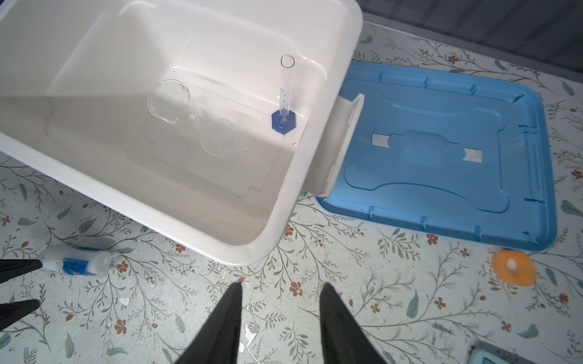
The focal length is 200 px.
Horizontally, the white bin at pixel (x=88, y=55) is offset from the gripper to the left.
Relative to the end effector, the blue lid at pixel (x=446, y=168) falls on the right.
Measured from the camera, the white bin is 26 centimetres away.
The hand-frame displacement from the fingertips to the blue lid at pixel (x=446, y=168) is 26 centimetres right, 4 centimetres down and 22 centimetres forward.
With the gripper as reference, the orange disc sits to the right.
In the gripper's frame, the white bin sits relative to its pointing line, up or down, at 10 centimetres up.
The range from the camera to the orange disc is 27 centimetres.
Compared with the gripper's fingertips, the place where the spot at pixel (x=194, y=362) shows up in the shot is lower.
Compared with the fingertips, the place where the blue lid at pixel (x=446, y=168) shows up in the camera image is higher.
